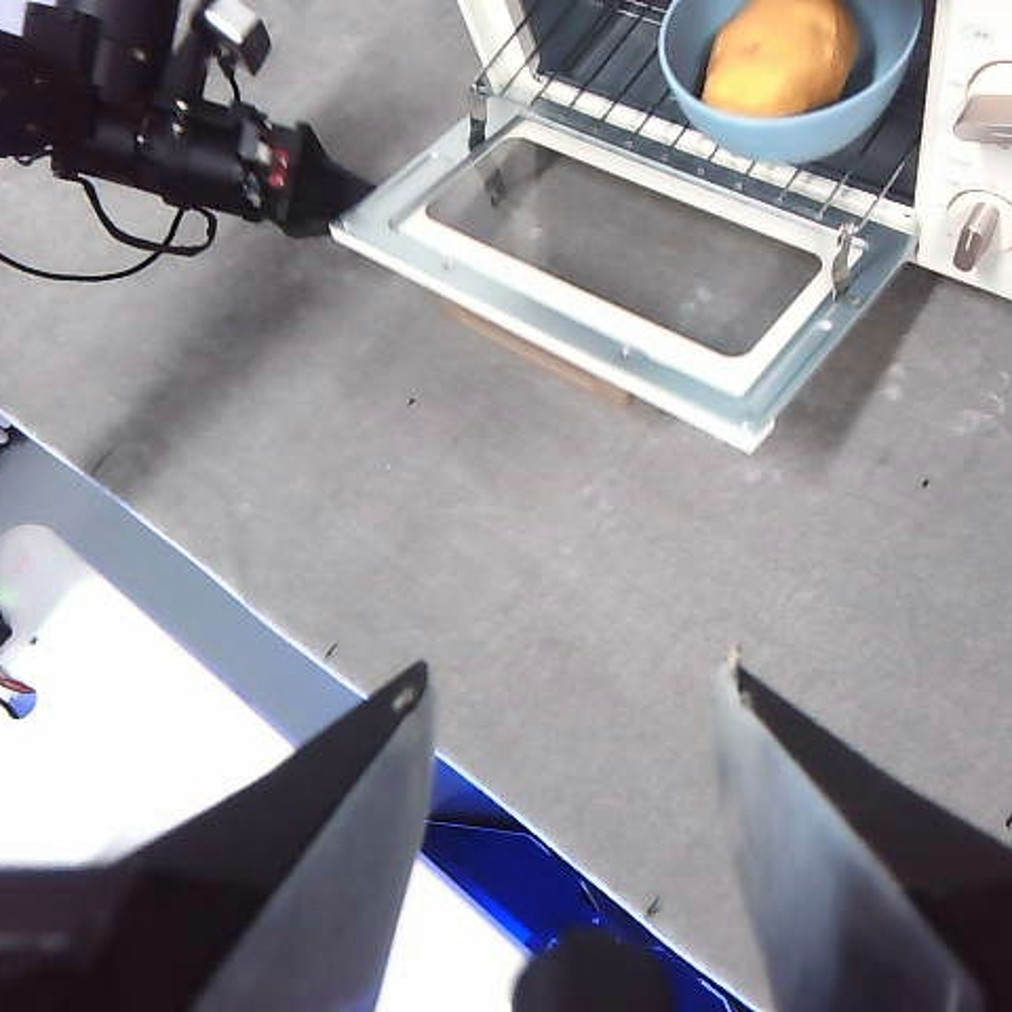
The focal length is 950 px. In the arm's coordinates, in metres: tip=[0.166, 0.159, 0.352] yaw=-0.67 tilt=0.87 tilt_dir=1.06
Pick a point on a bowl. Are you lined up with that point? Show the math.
Bowl: pixel (800, 138)
Going straight down, the gripper lands at: (706, 909)
Error right in the picture ≈ 0.067 m
Error up in the picture ≈ 0.311 m
Picture right, in the arm's axes = (cos(yaw), sin(yaw)) = (cos(-0.67), sin(-0.67)) = (0.784, -0.621)
Picture up, in the arm's axes = (-sin(yaw), cos(yaw)) = (0.621, 0.784)
Move = error right × picture right + error up × picture up = 0.067 × (0.784, -0.621) + 0.311 × (0.621, 0.784) = (0.246, 0.202) m
Goal = tip + move = (0.166, 0.159) + (0.246, 0.202) = (0.412, 0.361) m
Distance to move = √(0.246² + 0.202²) = 0.318 m
Lined up (within 0.02 m)? 0.318 ≥ 0.02, so no
